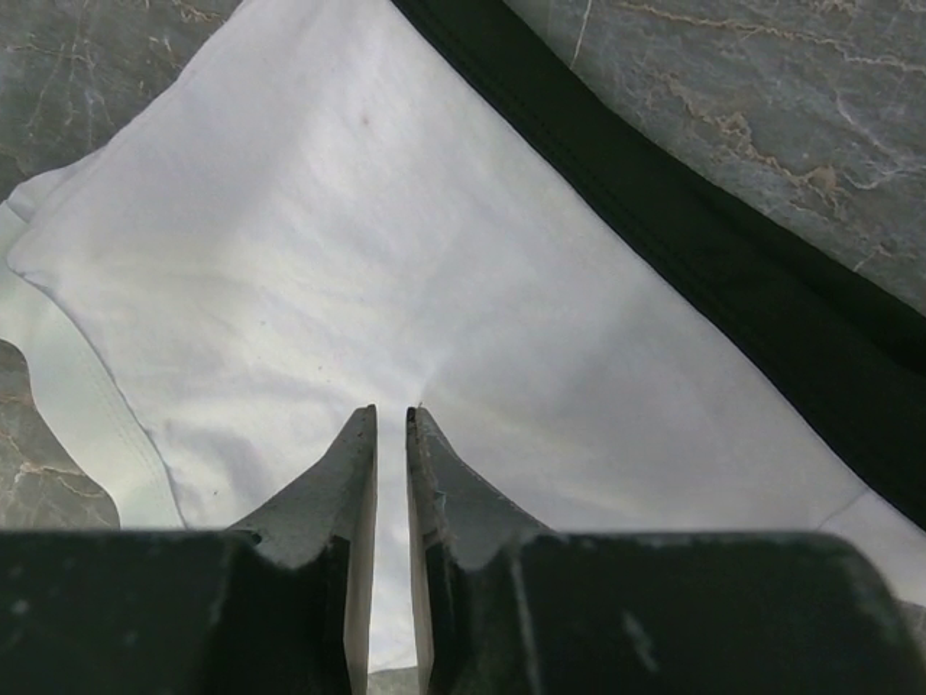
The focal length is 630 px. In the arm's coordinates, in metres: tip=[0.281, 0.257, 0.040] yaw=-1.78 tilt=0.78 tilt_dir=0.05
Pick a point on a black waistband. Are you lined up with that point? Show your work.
Black waistband: pixel (871, 372)
Where the gripper would land if it went straight down: (415, 397)
Error right in the image ≈ 0.110 m
Error up in the image ≈ 0.011 m
Image right, in the arm's axes = (cos(yaw), sin(yaw)) = (cos(-1.78), sin(-1.78)) = (-0.208, -0.978)
Image up, in the arm's axes = (-sin(yaw), cos(yaw)) = (0.978, -0.208)
Move = error right * image right + error up * image up = 0.110 * (-0.208, -0.978) + 0.011 * (0.978, -0.208) = (-0.012, -0.110) m
Target = tip + move = (0.281, 0.257) + (-0.012, -0.110) = (0.269, 0.147) m
Length of the move = sqrt((-0.012)^2 + (-0.110)^2) = 0.111 m
Lined up (within 0.02 m)? 0.111 >= 0.02, so no
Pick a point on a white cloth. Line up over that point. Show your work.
White cloth: pixel (317, 252)
Where the gripper would land if it went straight down: (415, 397)
Error right in the image ≈ -0.028 m
Error up in the image ≈ 0.039 m
Image right, in the arm's axes = (cos(yaw), sin(yaw)) = (cos(-1.78), sin(-1.78)) = (-0.208, -0.978)
Image up, in the arm's axes = (-sin(yaw), cos(yaw)) = (0.978, -0.208)
Move = error right * image right + error up * image up = -0.028 * (-0.208, -0.978) + 0.039 * (0.978, -0.208) = (0.044, 0.019) m
Target = tip + move = (0.281, 0.257) + (0.044, 0.019) = (0.325, 0.276) m
Length of the move = sqrt(0.044^2 + 0.019^2) = 0.048 m
Lined up to begin with (within 0.02 m)? 0.048 >= 0.02, so no
